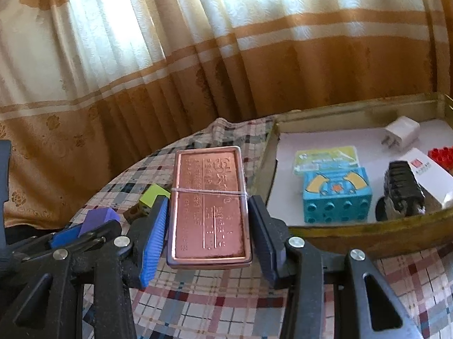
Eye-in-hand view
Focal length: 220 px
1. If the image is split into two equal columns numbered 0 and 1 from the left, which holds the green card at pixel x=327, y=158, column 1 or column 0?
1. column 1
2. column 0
1. column 1
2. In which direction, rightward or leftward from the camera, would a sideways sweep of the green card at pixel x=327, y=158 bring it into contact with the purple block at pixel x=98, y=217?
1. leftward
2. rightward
1. leftward
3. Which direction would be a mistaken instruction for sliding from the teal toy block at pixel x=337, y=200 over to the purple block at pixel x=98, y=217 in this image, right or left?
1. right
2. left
1. right
